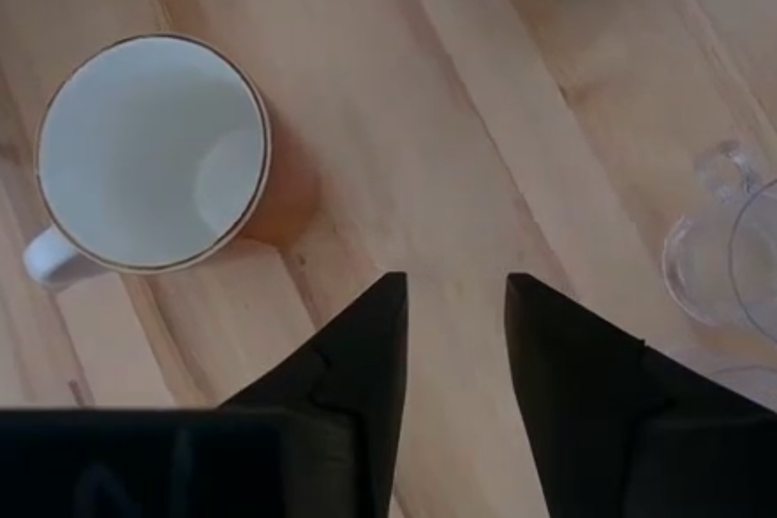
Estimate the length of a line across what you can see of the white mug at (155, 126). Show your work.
Actual size ≈ 9.1 cm
Edges: (140, 272), (166, 35)
Apparent size = √((166 − 140)² + (272 − 35)²) = 238 px
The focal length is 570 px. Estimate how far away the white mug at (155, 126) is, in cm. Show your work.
Distance from the camera = focal length × actual size / apparent size = 570 × 9.1 / 238 = 21.8 cm
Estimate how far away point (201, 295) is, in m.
0.327
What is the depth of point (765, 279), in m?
0.303
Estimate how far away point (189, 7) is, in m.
0.348
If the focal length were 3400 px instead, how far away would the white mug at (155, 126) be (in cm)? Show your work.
Distance from the camera = focal length × actual size / apparent size = 3400 × 9.1 / 238 = 130.0 cm
